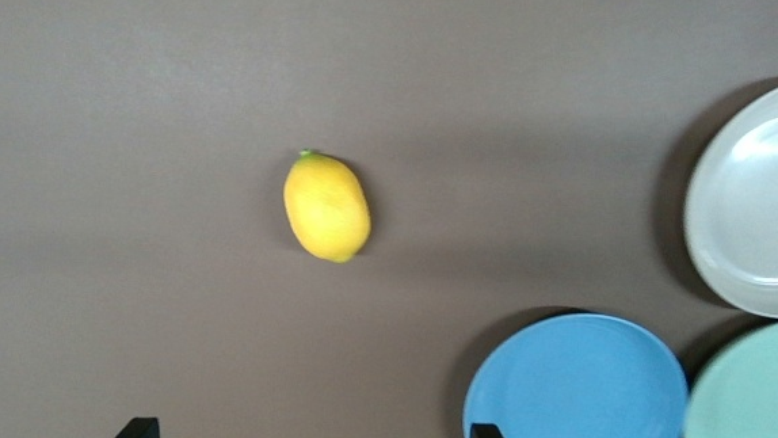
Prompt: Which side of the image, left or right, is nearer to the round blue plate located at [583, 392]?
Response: right

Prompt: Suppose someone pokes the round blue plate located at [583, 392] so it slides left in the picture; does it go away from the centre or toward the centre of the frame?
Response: toward the centre

